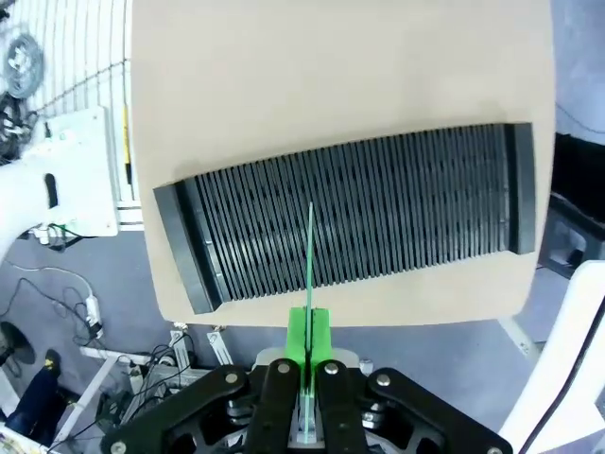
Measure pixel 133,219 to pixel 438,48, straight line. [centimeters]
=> Approximately 58cm.
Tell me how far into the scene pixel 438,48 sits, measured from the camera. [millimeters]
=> Approximately 361mm.
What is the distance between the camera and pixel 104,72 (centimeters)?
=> Approximately 49cm.
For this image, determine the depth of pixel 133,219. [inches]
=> Approximately 23in.
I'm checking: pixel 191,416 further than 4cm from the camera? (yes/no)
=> Yes.
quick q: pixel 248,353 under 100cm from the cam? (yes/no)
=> No.
